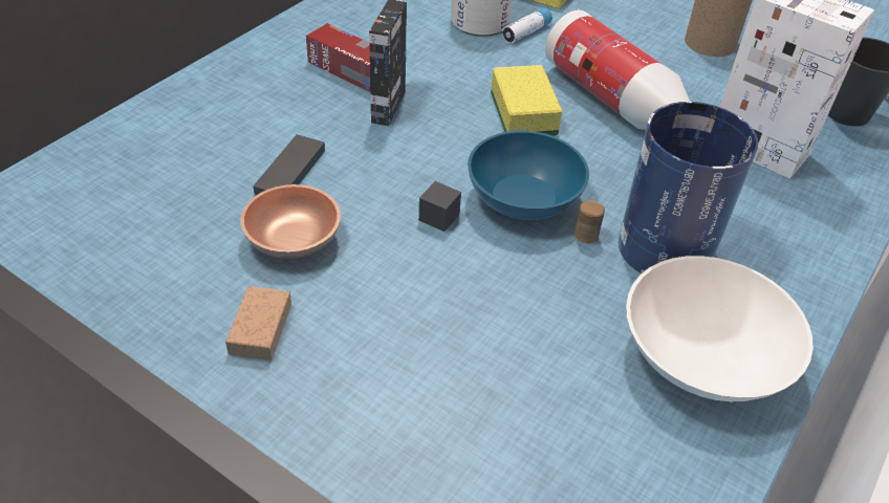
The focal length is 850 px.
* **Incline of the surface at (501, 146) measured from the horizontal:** 68 deg
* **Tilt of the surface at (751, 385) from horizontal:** 36 deg
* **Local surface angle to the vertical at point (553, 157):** 31 deg
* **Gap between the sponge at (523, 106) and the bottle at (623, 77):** 2.6 cm
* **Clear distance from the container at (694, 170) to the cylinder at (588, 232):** 1.8 cm
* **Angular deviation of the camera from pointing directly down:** 45 deg
